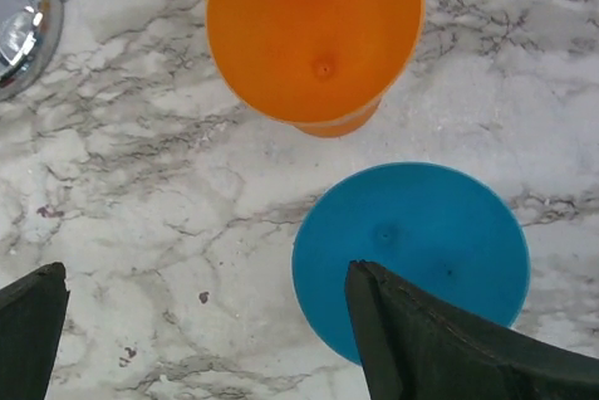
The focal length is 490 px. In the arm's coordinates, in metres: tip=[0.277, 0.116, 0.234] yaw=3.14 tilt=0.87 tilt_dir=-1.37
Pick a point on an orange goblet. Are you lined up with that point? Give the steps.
Orange goblet: at (313, 11)
Going straight down, the gripper lands at: (295, 228)
Error right in the picture ≈ 0.026 m
Error up in the picture ≈ 0.109 m
Picture right, in the arm's axes = (cos(yaw), sin(yaw)) = (cos(3.14), sin(3.14)) = (-1.000, 0.002)
Picture up, in the arm's axes = (-sin(yaw), cos(yaw)) = (-0.002, -1.000)
Move = error right · picture right + error up · picture up = 0.026 · (-1.000, 0.002) + 0.109 · (-0.002, -1.000) = (-0.026, -0.109) m
Goal = tip + move = (0.277, 0.116) + (-0.026, -0.109) = (0.251, 0.007) m
Distance to move = √((-0.026)² + (-0.109)²) = 0.112 m
Lined up (within 0.02 m)? 0.112 ≥ 0.02, so no
